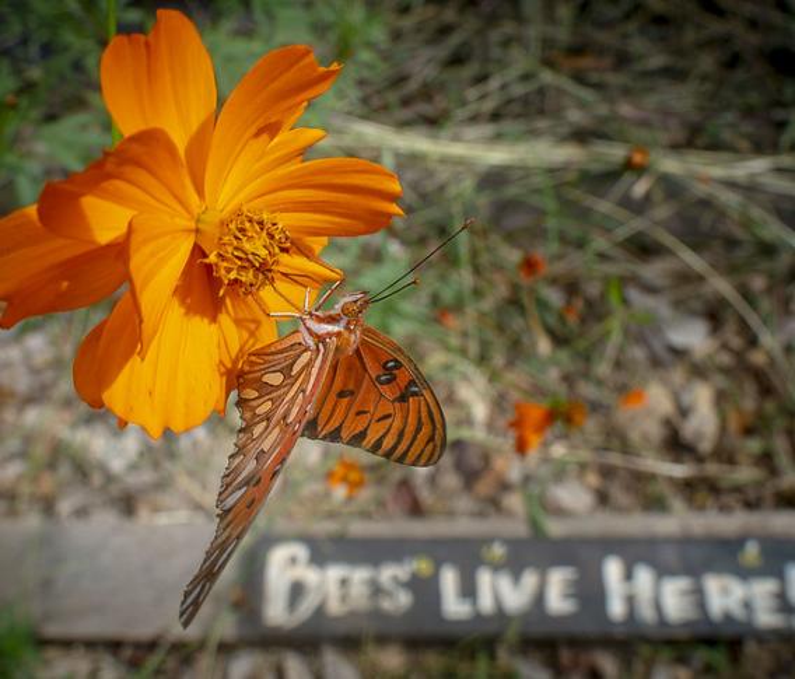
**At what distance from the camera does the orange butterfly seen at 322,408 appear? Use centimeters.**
15.7 cm.

